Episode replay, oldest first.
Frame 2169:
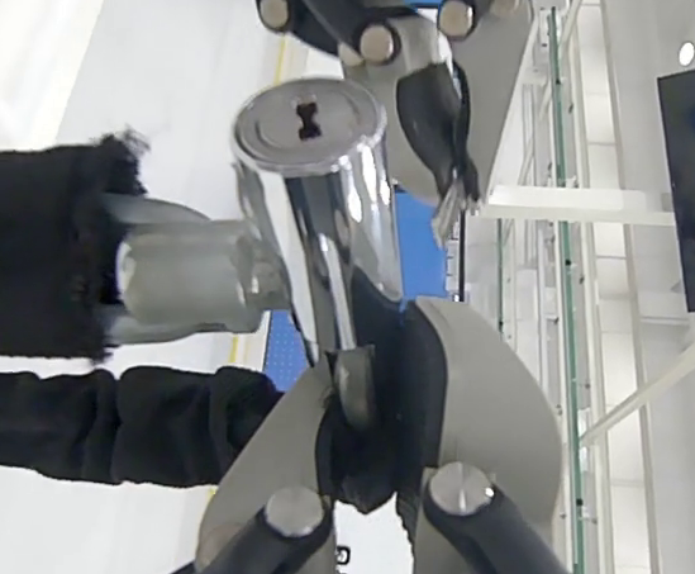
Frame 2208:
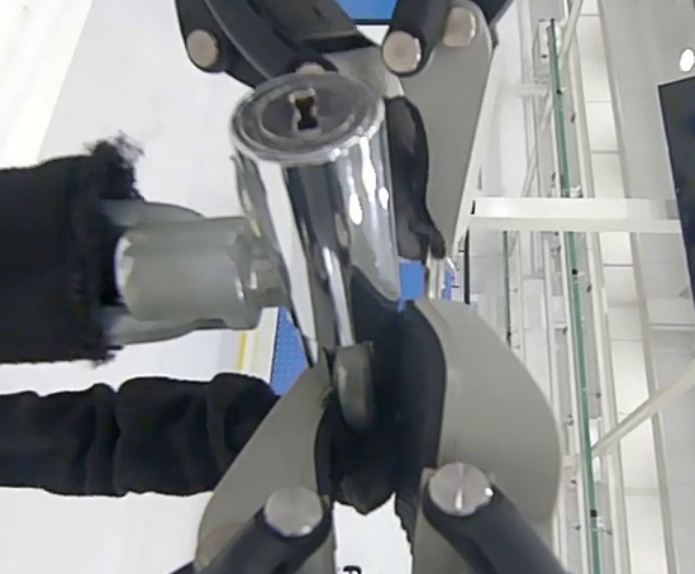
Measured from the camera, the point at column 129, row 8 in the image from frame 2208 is 205 cm away.
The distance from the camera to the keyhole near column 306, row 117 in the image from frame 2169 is 9 cm.
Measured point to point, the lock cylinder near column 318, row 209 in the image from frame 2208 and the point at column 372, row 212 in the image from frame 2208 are 1 cm apart.
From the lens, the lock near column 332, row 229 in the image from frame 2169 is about 9 cm away.
